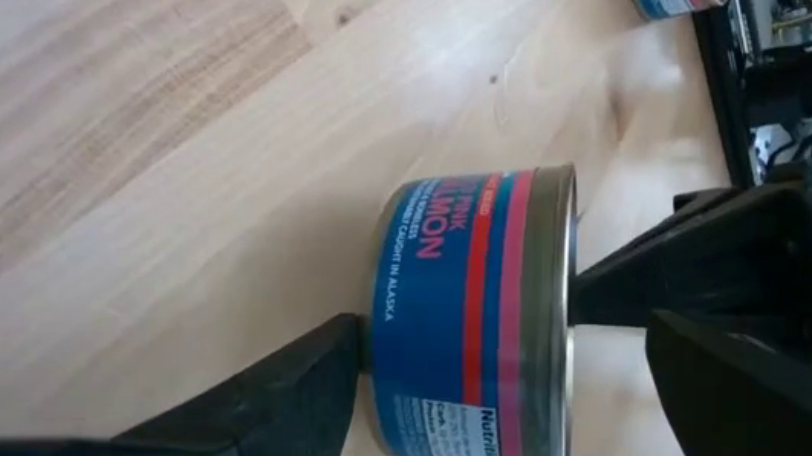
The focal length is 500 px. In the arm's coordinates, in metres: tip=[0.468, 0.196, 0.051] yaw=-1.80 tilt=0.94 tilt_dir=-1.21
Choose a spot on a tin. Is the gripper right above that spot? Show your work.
Tin: pixel (468, 332)
Spot straight below the gripper: (499, 341)
Error right in the picture ≈ -0.011 m
Error up in the picture ≈ 0.003 m
Picture right, in the arm's axes = (cos(yaw), sin(yaw)) = (cos(-1.80), sin(-1.80)) = (-0.227, -0.974)
Picture up, in the arm's axes = (-sin(yaw), cos(yaw)) = (0.974, -0.227)
Move = error right · picture right + error up · picture up = -0.011 · (-0.227, -0.974) + 0.003 · (0.974, -0.227) = (0.005, 0.010) m
Goal = tip + move = (0.468, 0.196) + (0.005, 0.010) = (0.473, 0.206) m
Distance to move = √(0.005² + 0.010²) = 0.011 m
Lined up (within 0.02 m)? 0.011 < 0.02, so yes
